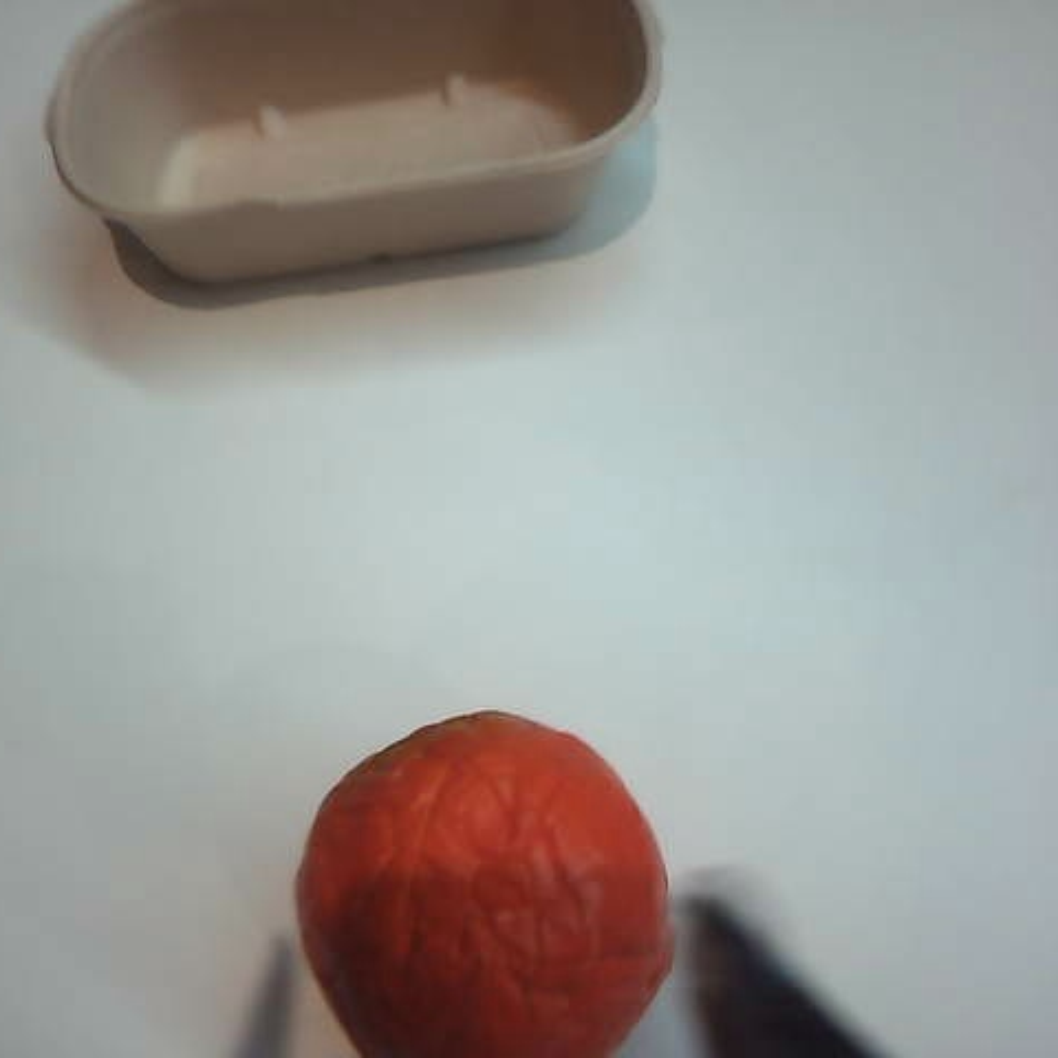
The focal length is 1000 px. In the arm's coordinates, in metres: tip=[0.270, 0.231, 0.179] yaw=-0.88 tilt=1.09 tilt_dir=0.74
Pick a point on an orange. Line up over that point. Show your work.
Orange: at (486, 882)
Going straight down, the gripper lands at: (406, 1013)
Offset right in the image: about 0.015 m
Offset up in the image: about 0.020 m
Image right, in the arm's axes = (cos(yaw), sin(yaw)) = (cos(-0.88), sin(-0.88)) = (0.637, -0.771)
Image up, in the arm's axes = (-sin(yaw), cos(yaw)) = (0.771, 0.637)
Move = offset right * image right + offset up * image up = 0.015 * (0.637, -0.771) + 0.020 * (0.771, 0.637) = (0.025, 0.001) m
New position = tip + move = (0.270, 0.231) + (0.025, 0.001) = (0.295, 0.232) m
Distance to move = sqrt(0.025^2 + 0.001^2) = 0.025 m
Lined up before moving (within 0.02 m)? 0.025 >= 0.02, so no
